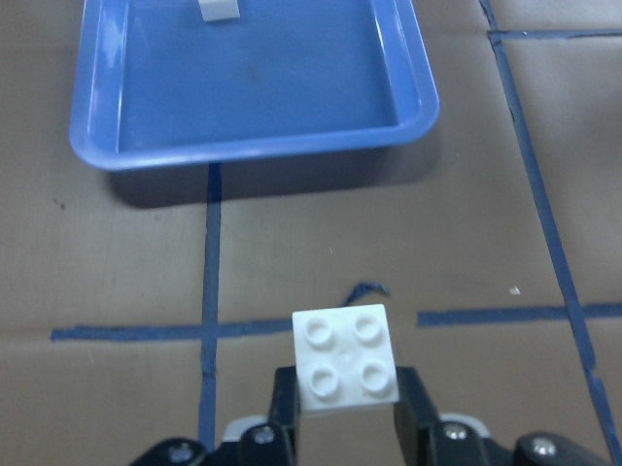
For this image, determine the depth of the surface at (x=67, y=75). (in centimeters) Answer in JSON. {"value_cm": 39.4}
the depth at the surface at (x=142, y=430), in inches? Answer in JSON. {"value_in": 10.7}
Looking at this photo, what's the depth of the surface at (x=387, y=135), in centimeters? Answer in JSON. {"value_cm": 33.1}
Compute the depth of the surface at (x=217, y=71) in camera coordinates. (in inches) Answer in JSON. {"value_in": 15.3}
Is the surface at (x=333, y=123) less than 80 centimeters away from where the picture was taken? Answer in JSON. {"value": true}
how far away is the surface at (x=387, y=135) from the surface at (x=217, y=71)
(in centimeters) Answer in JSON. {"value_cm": 16.4}
